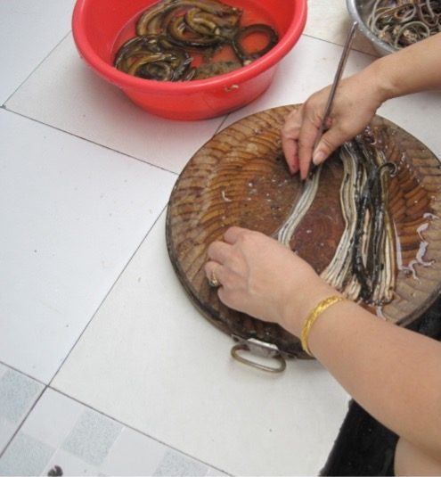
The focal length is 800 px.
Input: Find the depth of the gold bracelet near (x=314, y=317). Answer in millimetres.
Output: Roughly 850 millimetres from the viewpoint.
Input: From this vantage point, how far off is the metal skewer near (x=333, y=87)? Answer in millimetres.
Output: 994 millimetres or so.
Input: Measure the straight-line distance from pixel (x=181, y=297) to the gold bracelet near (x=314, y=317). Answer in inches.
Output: Roughly 10 inches in a straight line.
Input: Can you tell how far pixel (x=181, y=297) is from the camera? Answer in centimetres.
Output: About 106 centimetres.
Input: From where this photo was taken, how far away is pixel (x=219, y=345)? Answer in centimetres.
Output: Approximately 102 centimetres.
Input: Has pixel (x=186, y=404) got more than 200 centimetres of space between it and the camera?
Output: no
